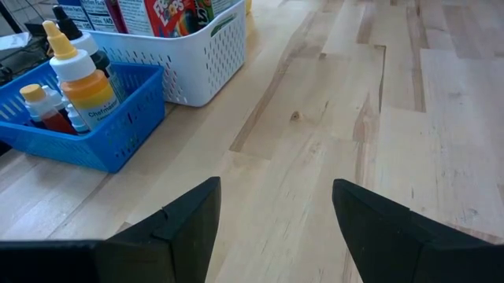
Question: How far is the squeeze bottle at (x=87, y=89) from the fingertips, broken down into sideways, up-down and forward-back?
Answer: About 145mm to the left, 28mm up and 109mm forward.

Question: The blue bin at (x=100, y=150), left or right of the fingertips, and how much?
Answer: Should be 136mm to the left.

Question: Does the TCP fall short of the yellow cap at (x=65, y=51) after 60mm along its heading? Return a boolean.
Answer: True

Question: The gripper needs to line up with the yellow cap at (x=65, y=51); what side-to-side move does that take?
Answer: From here, 152mm to the left.

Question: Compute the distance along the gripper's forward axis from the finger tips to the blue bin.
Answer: 95mm along the approach axis.

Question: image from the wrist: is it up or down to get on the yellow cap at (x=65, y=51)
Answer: Up, as the camera sees it.

